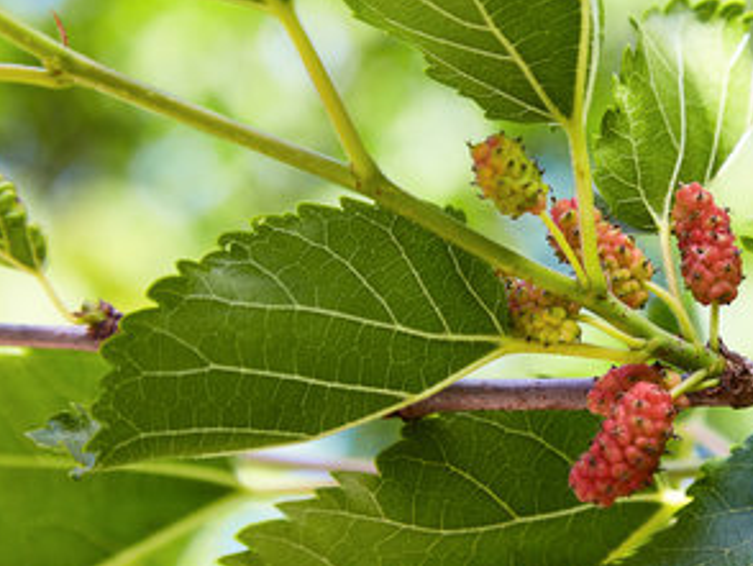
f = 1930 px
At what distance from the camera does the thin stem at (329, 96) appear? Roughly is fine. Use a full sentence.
From the viewpoint of this photo, the thin stem at (329, 96) is 25 cm away.
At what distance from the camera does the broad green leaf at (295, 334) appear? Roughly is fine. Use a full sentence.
From the viewpoint of this photo, the broad green leaf at (295, 334) is 27 cm away.
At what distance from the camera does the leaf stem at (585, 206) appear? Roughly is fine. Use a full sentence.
From the viewpoint of this photo, the leaf stem at (585, 206) is 27 cm away.
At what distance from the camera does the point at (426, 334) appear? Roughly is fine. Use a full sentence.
From the viewpoint of this photo, the point at (426, 334) is 27 cm away.
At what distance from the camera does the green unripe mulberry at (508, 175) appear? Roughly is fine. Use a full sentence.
From the viewpoint of this photo, the green unripe mulberry at (508, 175) is 27 cm away.
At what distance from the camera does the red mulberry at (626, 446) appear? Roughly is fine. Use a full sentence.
From the viewpoint of this photo, the red mulberry at (626, 446) is 26 cm away.
